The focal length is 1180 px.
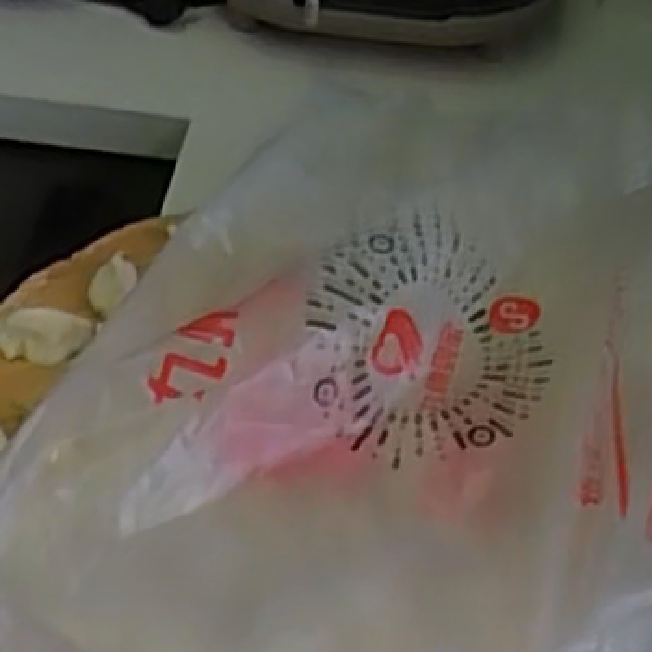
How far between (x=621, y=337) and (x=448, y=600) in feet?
0.536

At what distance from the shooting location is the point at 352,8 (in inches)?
39.07

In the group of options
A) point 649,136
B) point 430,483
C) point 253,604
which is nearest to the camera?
point 253,604

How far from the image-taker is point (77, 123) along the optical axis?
36.95 inches

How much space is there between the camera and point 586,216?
630 mm

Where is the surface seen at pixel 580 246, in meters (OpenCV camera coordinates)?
(0.130, -0.039, 0.618)

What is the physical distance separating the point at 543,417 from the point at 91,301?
304mm

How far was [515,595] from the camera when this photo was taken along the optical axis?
1.576 feet

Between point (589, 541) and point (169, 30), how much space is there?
67.3 centimetres

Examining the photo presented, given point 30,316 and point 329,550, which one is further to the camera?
point 30,316

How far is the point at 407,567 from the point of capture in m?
0.500

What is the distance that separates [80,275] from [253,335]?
25.6 centimetres

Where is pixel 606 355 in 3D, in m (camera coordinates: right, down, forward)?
(0.131, 0.015, 0.556)

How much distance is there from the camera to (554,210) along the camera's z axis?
63.2 centimetres

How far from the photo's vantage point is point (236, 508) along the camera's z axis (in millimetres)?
515

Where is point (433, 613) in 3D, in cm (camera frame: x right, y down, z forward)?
(4.5, 11.9, 47.8)

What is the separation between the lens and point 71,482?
0.494m

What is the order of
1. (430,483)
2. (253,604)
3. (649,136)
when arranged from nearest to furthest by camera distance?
(253,604) → (430,483) → (649,136)

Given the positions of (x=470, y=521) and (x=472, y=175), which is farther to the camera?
(x=472, y=175)

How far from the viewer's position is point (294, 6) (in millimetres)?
930

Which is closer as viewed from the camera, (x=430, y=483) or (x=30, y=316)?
(x=430, y=483)

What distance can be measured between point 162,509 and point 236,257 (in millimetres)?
199

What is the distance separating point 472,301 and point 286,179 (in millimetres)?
150
